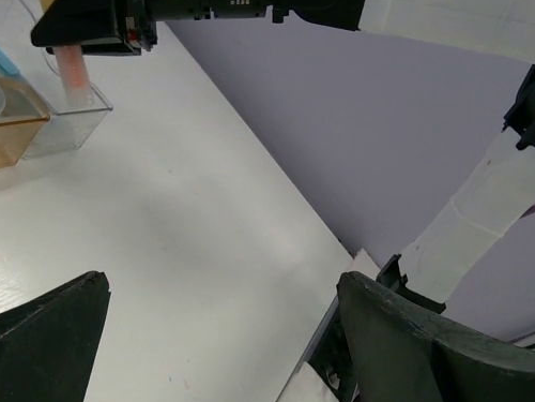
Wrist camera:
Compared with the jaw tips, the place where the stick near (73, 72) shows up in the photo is higher.
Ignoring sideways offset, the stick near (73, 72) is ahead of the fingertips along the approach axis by 0.261 m.
